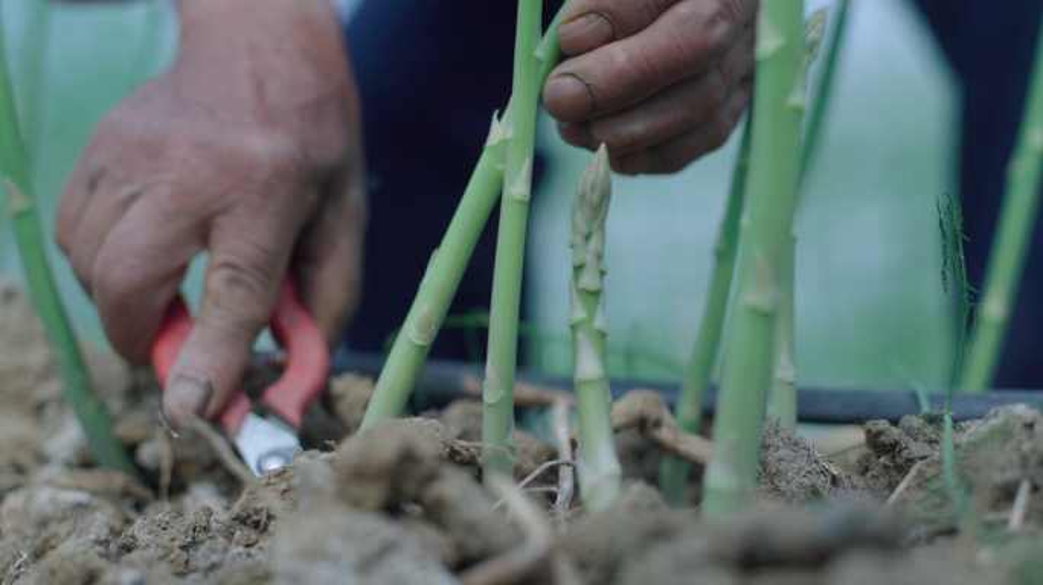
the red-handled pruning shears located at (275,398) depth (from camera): 49.9 cm.
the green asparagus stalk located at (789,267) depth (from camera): 42.2 cm.
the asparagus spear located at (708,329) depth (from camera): 50.6 cm.
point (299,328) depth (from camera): 53.9 cm.
